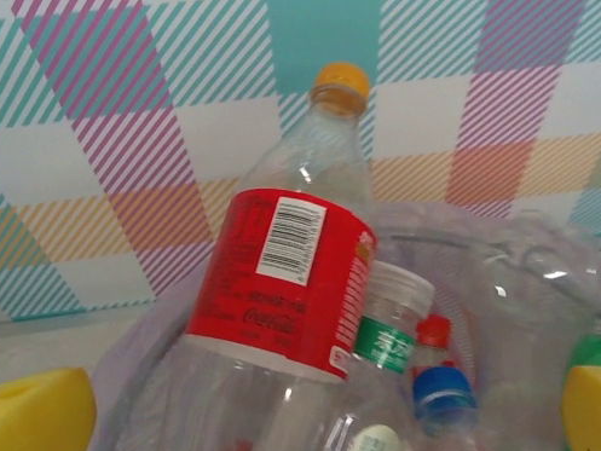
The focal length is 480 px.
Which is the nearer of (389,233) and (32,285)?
(389,233)

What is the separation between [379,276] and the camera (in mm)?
246

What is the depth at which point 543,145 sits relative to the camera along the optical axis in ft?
1.600

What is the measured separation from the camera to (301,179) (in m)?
0.208

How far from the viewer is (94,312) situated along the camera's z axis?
585 mm

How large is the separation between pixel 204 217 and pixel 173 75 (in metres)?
0.165

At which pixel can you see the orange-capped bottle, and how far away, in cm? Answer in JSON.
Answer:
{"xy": [294, 273], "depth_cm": 18.2}

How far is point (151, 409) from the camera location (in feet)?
0.673

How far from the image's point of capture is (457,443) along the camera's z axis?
22.3 cm

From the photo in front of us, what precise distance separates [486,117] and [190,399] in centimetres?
37.5

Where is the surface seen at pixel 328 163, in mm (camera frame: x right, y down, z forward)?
(13, -28, 219)

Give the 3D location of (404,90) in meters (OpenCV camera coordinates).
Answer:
(0.093, -0.121, 0.417)

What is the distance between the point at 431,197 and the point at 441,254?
9.52 inches

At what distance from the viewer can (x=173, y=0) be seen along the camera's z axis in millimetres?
337

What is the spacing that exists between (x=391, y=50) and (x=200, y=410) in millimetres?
308

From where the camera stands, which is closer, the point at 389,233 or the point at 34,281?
the point at 389,233

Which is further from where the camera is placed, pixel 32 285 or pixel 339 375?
pixel 32 285

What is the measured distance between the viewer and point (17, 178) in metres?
0.437
